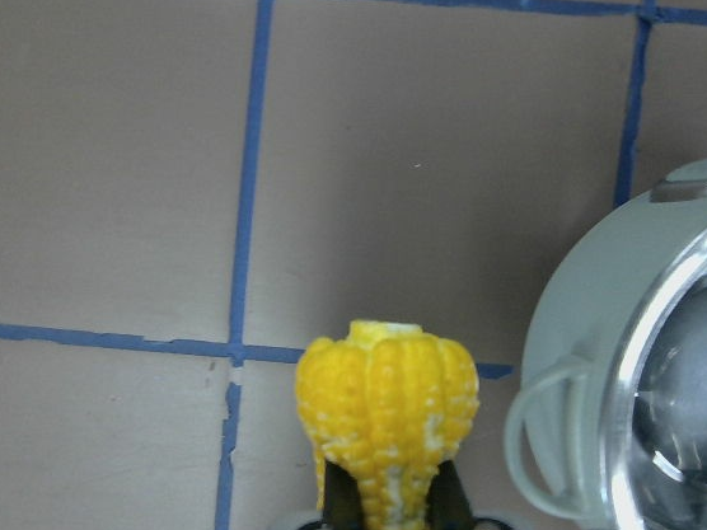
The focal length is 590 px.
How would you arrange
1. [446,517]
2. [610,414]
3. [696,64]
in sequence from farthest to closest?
[696,64]
[610,414]
[446,517]

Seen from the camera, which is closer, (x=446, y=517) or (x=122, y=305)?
(x=446, y=517)

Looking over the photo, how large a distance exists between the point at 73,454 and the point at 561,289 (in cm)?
33.6

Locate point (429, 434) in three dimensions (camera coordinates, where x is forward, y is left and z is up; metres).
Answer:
(0.141, -0.018, -0.041)

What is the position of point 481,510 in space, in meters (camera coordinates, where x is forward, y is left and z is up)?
(0.395, -0.086, -0.165)

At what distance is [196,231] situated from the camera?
15.32 inches

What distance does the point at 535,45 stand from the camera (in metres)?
0.383

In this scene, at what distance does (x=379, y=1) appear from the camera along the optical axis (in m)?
0.382

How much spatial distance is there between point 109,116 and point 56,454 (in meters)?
0.231

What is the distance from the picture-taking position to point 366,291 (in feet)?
1.279

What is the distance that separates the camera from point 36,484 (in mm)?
397

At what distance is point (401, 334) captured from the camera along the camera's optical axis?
0.153 metres

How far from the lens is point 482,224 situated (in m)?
0.388

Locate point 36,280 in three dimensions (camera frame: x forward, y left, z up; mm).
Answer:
(391, 213, -10)

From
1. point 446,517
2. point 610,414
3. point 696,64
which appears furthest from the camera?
point 696,64

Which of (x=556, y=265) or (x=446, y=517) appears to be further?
(x=556, y=265)

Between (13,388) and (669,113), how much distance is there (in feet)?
1.543

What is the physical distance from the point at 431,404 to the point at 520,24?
1.040ft

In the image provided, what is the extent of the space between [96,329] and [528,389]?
28.1 cm

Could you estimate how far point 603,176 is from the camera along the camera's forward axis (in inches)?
15.20

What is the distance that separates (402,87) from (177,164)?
0.156 m

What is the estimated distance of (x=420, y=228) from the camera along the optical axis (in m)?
0.388
